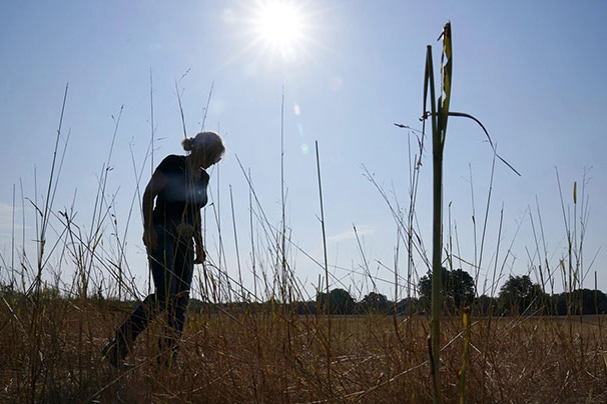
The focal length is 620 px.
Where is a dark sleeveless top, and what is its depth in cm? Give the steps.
Pixel: (179, 193)
Edges: (177, 223), (182, 156)
Size in the image = √((182 − 177)² + (223 − 156)²) = 67 px
Physical size ≈ 48.9 cm
Depth = focal length × physical size / size in the image = 620 × 48.9 / 67 = 452.5 cm
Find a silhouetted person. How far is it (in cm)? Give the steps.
Pixel: (170, 243)
Edges: (122, 365), (198, 133)
Size in the image = √((198 − 122)² + (365 − 133)²) = 244 px
Physical size ≈ 166.5 cm
Depth = focal length × physical size / size in the image = 620 × 166.5 / 244 = 423.1 cm
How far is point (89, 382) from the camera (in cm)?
313.5
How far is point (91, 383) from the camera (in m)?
3.15
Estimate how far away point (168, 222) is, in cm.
452.2
